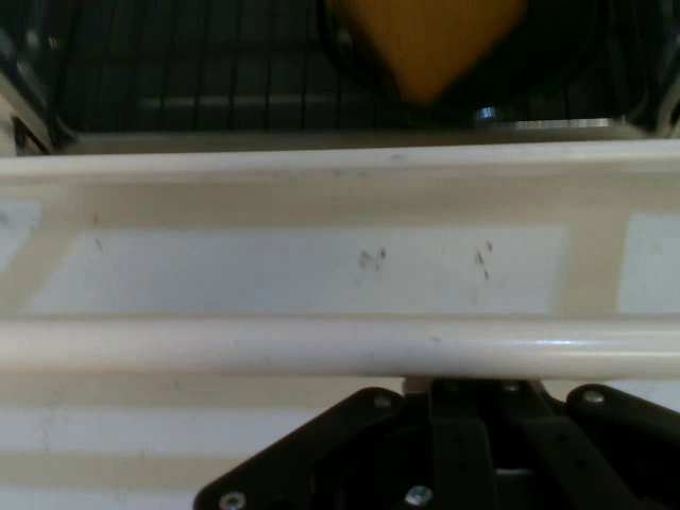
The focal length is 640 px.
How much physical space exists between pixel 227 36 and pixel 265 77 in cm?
5.0

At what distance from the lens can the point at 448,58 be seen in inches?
15.12

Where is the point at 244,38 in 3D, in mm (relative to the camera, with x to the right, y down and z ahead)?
(-70, -159, 475)

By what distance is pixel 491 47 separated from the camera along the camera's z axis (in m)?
0.391

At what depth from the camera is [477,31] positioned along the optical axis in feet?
1.255

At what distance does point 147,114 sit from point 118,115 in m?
0.021

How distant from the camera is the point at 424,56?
0.379 m

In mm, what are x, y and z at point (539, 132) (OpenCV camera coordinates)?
(122, -75, 396)

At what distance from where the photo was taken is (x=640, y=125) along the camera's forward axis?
39.5 cm

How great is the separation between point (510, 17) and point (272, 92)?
0.164 metres

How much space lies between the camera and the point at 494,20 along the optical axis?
38.5 cm

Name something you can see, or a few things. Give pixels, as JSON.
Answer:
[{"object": "handle bar", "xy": [340, 344]}]

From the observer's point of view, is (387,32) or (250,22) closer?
(387,32)

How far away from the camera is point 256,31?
0.476 m

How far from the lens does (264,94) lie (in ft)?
1.480

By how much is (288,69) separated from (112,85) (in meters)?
0.126

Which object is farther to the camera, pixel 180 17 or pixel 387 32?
pixel 180 17
